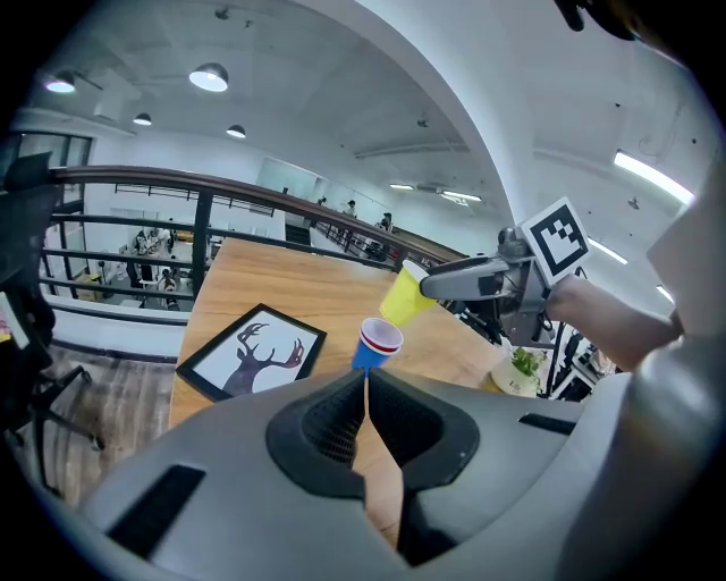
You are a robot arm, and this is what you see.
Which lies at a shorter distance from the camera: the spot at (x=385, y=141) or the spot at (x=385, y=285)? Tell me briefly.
The spot at (x=385, y=285), I think.
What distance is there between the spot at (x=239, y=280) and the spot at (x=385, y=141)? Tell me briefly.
Estimated: 530.6 cm.
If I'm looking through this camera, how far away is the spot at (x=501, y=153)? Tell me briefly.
Roughly 135.0 cm.
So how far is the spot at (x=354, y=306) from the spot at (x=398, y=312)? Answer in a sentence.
I get 28.6 cm.
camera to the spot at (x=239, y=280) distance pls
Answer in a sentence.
The camera is 37.6 cm from the spot at (x=239, y=280).
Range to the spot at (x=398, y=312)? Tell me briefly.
Roughly 22.6 cm from the viewpoint.
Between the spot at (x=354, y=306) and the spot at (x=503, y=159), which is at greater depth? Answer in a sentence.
The more distant is the spot at (x=503, y=159).
